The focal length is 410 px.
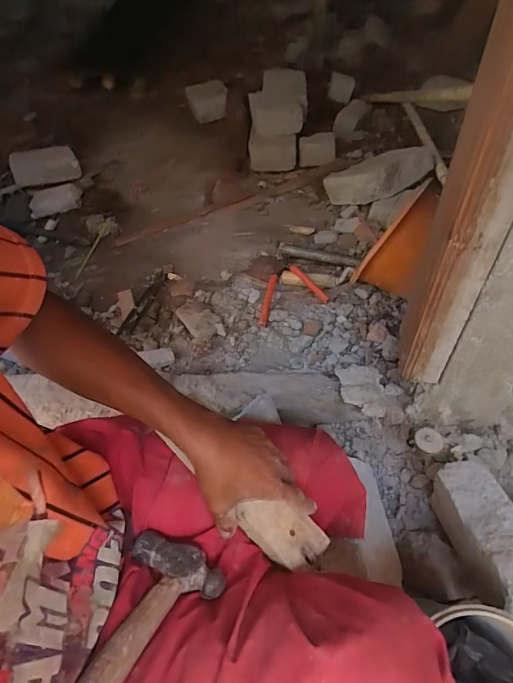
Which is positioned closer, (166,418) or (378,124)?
(166,418)

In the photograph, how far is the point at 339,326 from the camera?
0.848m

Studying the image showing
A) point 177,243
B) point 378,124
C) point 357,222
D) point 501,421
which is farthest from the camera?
point 378,124

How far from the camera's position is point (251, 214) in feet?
3.842

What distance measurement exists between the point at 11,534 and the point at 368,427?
58.7 centimetres

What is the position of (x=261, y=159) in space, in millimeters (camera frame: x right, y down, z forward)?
(15, -560, 1273)

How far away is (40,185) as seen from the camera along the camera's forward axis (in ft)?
4.375

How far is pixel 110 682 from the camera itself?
318 millimetres

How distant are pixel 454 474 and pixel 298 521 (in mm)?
294

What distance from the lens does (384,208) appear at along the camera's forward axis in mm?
1043

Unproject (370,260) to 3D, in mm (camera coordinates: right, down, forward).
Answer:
(220, -157, 795)

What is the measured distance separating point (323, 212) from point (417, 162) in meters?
0.264

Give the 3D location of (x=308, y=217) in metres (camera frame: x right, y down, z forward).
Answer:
(0.144, -0.347, 1.154)

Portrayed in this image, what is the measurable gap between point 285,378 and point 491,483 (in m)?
0.353

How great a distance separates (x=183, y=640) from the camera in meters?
0.342

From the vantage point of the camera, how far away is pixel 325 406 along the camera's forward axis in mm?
715

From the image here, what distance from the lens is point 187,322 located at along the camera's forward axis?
914 millimetres

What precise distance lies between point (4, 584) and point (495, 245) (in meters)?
0.503

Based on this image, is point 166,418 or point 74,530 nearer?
point 74,530

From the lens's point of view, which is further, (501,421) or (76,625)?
(501,421)

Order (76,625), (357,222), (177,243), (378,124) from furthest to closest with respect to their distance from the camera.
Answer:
(378,124) → (177,243) → (357,222) → (76,625)

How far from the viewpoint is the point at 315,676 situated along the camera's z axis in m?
0.307

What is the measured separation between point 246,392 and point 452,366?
1.092 ft
